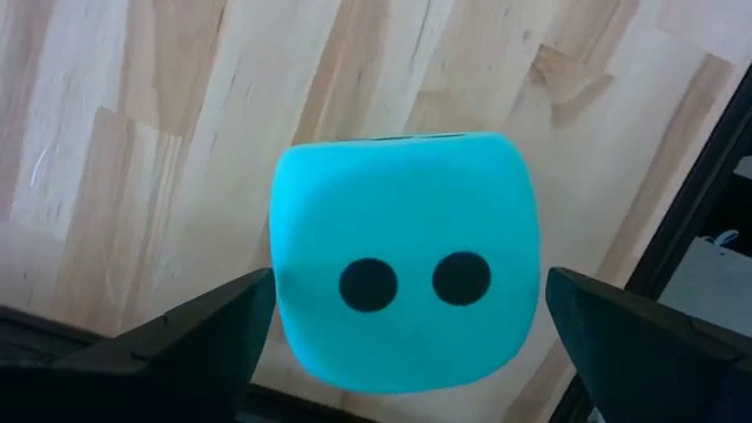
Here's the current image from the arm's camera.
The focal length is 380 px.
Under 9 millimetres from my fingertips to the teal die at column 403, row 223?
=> No
